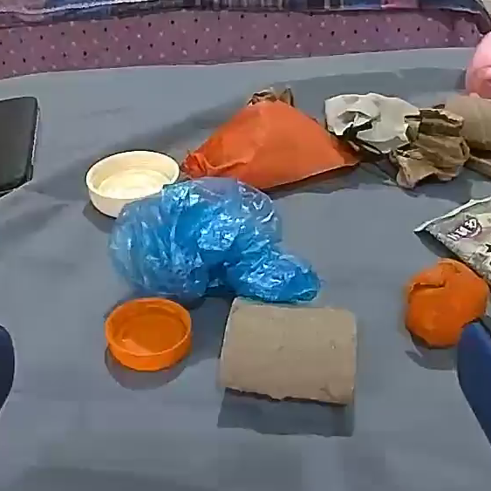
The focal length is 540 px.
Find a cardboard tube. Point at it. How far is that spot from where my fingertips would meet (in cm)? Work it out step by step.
Where the fingertips would meet: pixel (230, 315), depth ≈ 13.1 cm
Cardboard tube: pixel (289, 355), depth ≈ 20.6 cm
Ahead = object depth − fingertip depth = 20.6 − 13.1 = 7.5 cm
Right of the fingertips ≈ 2.4 cm
Down from the fingertips ≈ 3.7 cm
Distance = √(ahead² + right² + down²) = √(7.5² + 2.4² + 3.7²) = 8.7 cm
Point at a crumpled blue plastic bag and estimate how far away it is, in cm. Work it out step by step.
Location: (207, 242)
Edge pixels: (108, 244), (282, 240)
Apparent span = √((282 − 108)² + (244 − 240)²) = 174 px
Real span ≈ 8.5 cm
Depth = focal length × real span ÷ apparent span = 540 × 8.5 ÷ 174 = 26.4 cm
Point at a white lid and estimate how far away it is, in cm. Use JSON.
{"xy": [132, 183], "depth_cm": 35.0}
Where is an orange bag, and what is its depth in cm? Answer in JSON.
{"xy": [268, 148], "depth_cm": 34.8}
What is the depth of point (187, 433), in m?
0.199
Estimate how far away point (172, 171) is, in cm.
35.1
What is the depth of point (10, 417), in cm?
20.4
